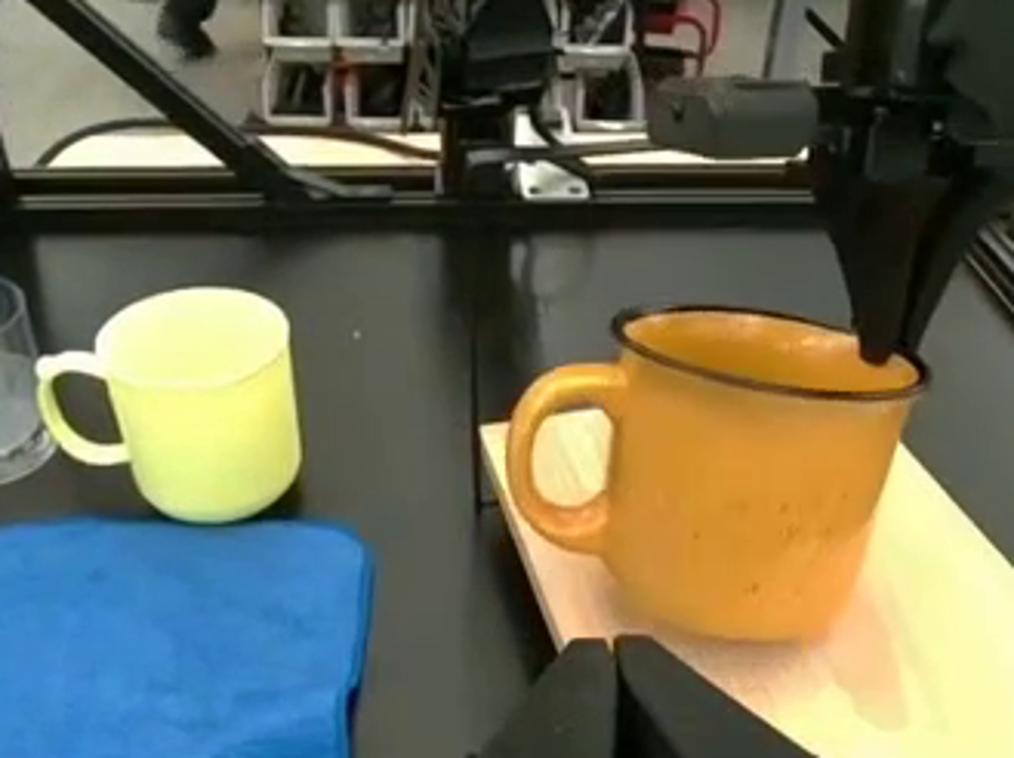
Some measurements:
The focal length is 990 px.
If you listed the objects in the order a Hebrew reader scans a line, which comes last, the amber mug at column 747, row 405 or the yellow mug at column 192, row 362?
Answer: The yellow mug
A lid slides in horizontally and hides the amber mug at column 747, row 405 only after hiding the yellow mug at column 192, row 362. From which side of the image does it enter: right or left?
Answer: Left
I want a half-size crop that excludes the blue cloth at column 16, row 704. Which half do I discard, left or right?
Answer: Left
